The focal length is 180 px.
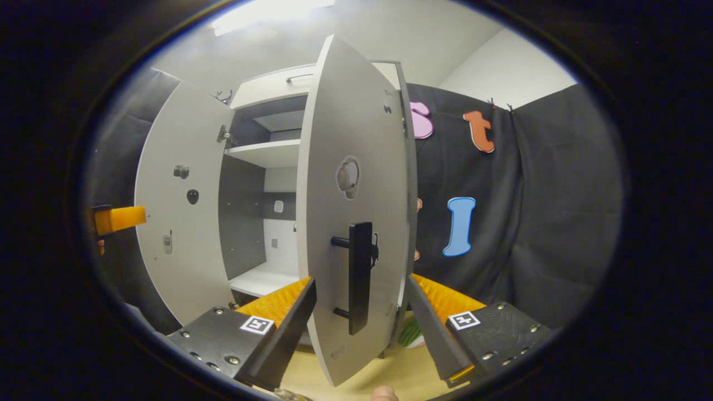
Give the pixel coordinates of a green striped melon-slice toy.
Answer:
(411,334)

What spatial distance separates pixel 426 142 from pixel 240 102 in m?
0.775

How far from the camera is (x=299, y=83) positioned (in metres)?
0.375

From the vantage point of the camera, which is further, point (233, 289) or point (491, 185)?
point (491, 185)

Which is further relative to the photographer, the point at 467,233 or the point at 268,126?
the point at 467,233

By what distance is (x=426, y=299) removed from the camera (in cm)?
9.9

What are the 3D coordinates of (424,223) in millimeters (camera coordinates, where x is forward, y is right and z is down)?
(776, 310, 98)

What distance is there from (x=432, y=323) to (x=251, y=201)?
667 millimetres

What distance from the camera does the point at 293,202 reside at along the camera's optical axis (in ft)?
2.144

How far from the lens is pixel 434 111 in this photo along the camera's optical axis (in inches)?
28.84

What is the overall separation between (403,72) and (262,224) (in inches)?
31.30

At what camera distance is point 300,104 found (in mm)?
430

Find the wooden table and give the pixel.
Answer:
(384, 373)

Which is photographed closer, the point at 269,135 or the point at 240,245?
the point at 240,245

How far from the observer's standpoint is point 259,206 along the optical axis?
63.4cm

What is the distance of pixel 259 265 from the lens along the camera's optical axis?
1.987 feet

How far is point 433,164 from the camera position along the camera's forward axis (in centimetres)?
74.9

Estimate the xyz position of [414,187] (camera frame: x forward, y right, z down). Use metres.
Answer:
(0.364, 0.122, -0.040)

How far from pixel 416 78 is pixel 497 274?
2391 millimetres
